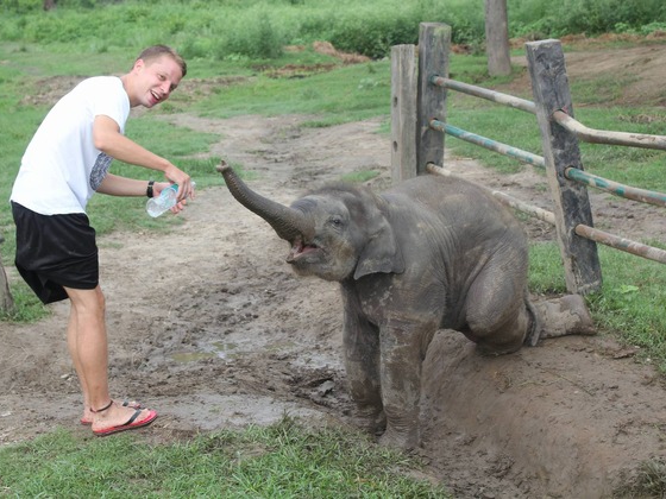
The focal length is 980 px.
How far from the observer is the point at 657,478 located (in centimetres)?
471

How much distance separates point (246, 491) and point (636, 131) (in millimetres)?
8559

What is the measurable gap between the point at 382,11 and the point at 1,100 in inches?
513

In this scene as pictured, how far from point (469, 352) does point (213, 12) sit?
1285 inches

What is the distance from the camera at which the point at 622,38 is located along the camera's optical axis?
22482mm

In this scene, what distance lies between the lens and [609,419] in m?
5.18

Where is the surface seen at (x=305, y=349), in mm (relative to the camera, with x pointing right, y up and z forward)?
(-204, -735, 7170)

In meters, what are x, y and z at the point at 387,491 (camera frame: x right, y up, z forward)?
(0.25, -1.11, 4.51)

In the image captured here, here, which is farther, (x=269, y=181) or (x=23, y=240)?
(x=269, y=181)

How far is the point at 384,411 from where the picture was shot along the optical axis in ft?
17.9

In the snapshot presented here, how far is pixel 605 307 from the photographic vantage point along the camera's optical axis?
6314mm

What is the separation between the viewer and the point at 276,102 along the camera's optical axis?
1881 centimetres

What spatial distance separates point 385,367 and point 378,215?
2.71 feet

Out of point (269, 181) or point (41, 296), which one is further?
point (269, 181)

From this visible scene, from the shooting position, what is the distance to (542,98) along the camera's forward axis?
6186 mm

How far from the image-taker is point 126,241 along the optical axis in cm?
931

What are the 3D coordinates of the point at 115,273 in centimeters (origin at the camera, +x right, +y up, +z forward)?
(-187, -21, 842)

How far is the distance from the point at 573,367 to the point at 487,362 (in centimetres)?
52

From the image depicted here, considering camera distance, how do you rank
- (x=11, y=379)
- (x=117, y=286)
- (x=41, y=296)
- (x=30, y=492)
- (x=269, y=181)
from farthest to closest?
(x=269, y=181), (x=117, y=286), (x=11, y=379), (x=41, y=296), (x=30, y=492)

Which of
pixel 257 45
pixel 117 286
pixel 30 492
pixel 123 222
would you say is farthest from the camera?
pixel 257 45

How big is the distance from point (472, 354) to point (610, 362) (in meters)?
0.84

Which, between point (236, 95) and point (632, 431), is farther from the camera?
point (236, 95)

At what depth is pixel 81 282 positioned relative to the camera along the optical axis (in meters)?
5.00
